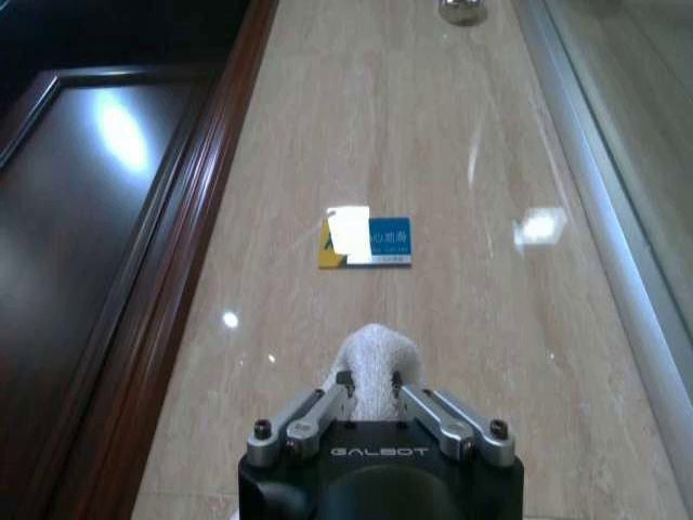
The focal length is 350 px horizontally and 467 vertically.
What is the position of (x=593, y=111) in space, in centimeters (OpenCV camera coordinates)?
(31.7, -15.2, 44.7)

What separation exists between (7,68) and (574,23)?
124.9cm

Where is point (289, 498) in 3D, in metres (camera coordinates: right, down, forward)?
(-0.018, 0.053, 0.105)

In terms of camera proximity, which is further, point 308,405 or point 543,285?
point 543,285

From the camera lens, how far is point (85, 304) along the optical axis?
543 mm

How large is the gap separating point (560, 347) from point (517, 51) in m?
0.428

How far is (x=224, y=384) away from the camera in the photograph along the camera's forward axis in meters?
0.359

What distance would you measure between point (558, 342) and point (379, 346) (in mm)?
229

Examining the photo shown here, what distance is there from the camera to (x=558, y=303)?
1.165ft

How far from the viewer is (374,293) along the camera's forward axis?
38.8 centimetres

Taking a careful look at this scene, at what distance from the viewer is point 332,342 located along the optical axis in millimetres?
366

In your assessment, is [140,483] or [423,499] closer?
[423,499]

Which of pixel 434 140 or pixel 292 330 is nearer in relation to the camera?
pixel 292 330

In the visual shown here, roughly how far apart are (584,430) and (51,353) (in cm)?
68.1

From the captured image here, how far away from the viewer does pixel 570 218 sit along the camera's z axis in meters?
0.404

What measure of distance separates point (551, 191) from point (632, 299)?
131 mm

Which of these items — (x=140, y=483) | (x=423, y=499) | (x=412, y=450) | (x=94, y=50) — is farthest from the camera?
(x=94, y=50)

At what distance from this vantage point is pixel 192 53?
87.7 centimetres

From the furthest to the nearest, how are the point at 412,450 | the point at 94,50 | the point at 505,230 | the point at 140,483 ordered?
the point at 94,50, the point at 505,230, the point at 140,483, the point at 412,450

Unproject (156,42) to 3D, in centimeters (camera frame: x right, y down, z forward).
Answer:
(-49.7, -43.2, 88.1)

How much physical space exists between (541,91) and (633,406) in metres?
0.379

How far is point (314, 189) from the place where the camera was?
475 millimetres

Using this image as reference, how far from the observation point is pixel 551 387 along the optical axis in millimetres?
318
